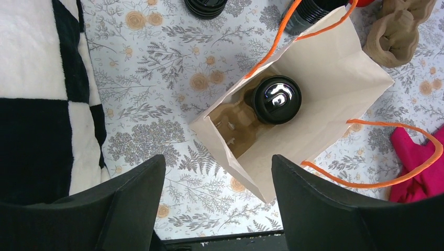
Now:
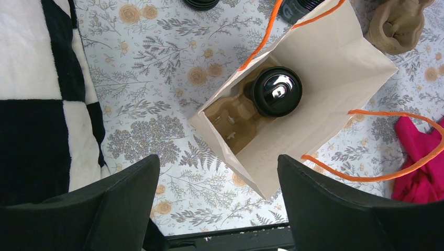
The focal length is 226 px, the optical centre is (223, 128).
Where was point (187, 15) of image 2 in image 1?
[191, 23]
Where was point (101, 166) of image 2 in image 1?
[101, 167]
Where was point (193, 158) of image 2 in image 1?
[192, 162]
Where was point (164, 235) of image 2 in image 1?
[161, 239]
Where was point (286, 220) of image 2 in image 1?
[282, 227]
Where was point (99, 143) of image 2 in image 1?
[100, 144]
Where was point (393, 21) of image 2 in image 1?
[390, 35]
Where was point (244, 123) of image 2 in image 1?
[243, 129]
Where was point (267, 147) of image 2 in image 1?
[267, 153]
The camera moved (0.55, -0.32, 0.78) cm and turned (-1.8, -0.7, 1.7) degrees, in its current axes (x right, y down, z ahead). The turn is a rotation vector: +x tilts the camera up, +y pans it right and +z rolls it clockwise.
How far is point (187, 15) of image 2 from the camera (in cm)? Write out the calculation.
In image 1: (191, 23)
Lens distortion: small
With the camera's turn undone = (191, 23) rotated by (1.8, 0.7, -1.7) degrees = (190, 15)
Parallax in x = 190 - 187 = 3 px, too small to triangulate
Estimated depth ≈ 47.3 cm
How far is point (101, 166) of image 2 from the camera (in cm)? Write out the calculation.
In image 1: (101, 167)
Lens distortion: small
With the camera's turn undone = (101, 167) rotated by (1.8, 0.7, -1.7) degrees = (106, 163)
Parallax in x = 106 - 101 = 5 px, too small to triangulate
Estimated depth ≈ 43.2 cm
